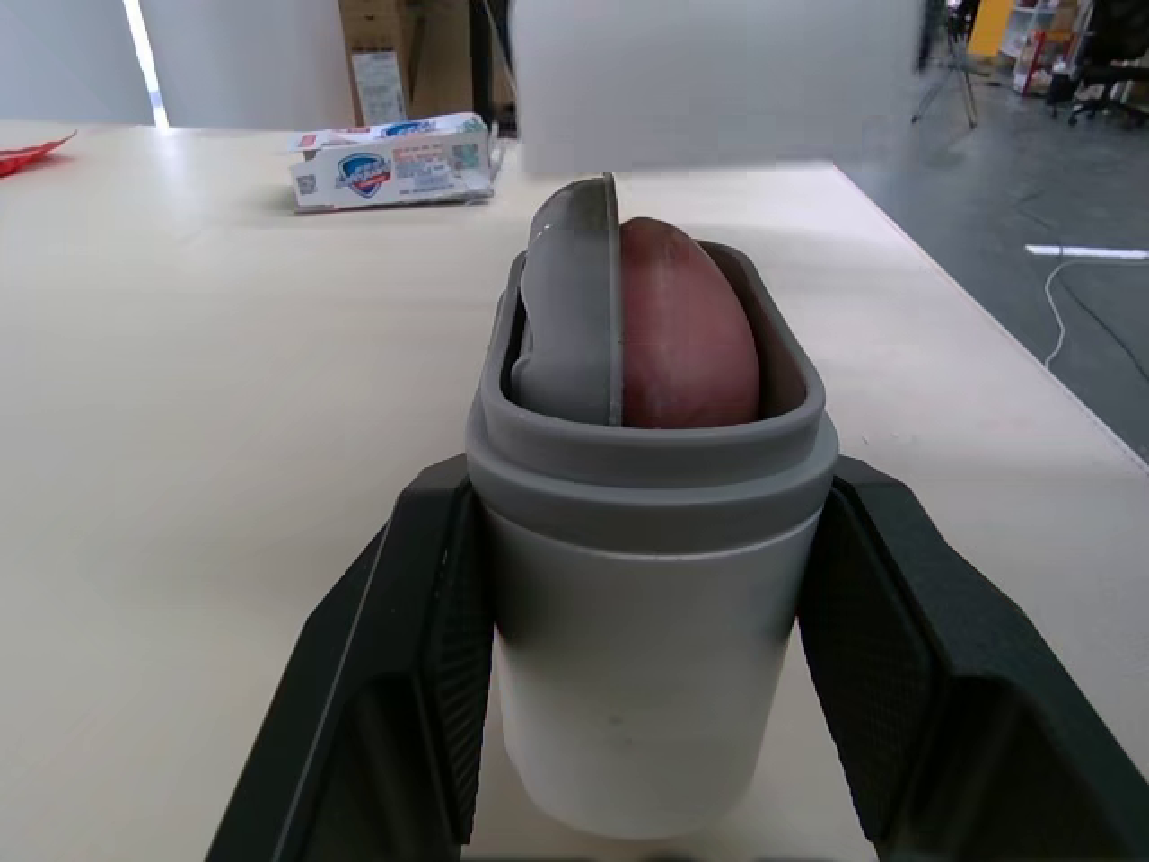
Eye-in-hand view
Input: Tap the soap pack on its right side, camera view. Does the soap pack end up closer or farther, relative to the soap bar? Format: JSON
Output: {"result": "farther"}
Input: If the camera were centred on the soap pack and should pan to centre the soap bar, which pan direction would be an error, right or left? Format: JSON
Output: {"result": "left"}
Input: If the image is revealed gradually from the bottom up, which of the soap pack or the soap bar appears last? Format: JSON
Output: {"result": "the soap pack"}
